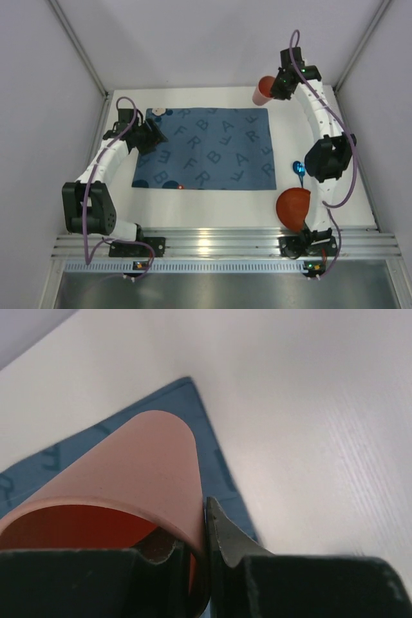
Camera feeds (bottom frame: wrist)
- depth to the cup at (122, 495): 85 mm
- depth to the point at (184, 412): 330 mm
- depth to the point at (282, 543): 340 mm
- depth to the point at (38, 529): 110 mm
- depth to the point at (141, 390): 338 mm
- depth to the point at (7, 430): 409 mm
